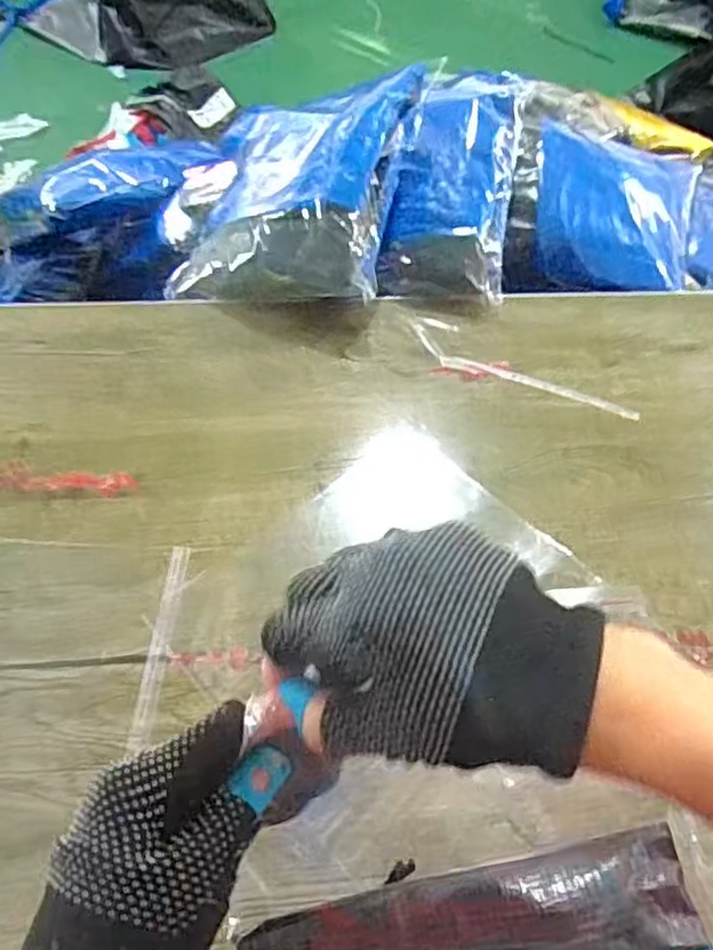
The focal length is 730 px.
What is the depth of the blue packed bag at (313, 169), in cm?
72.8
